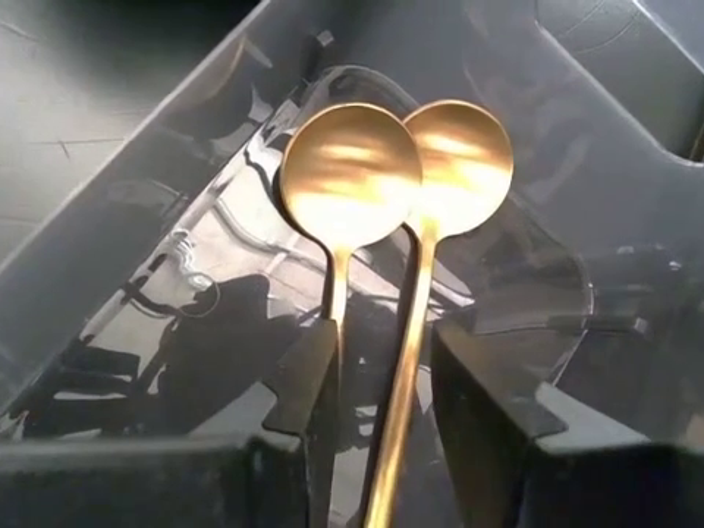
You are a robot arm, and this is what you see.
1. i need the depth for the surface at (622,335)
6.6 inches
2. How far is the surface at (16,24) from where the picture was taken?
5.1 inches
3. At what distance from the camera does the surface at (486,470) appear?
3.1 inches
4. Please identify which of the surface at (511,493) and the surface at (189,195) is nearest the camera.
the surface at (511,493)
